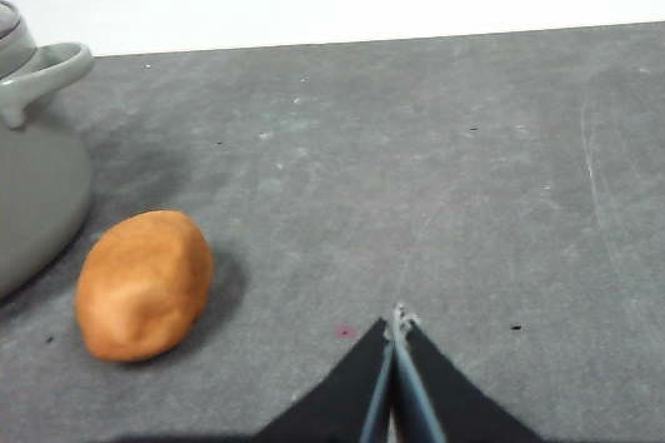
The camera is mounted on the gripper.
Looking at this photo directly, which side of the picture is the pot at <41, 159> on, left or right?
left
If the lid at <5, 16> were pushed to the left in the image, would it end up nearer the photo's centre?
no
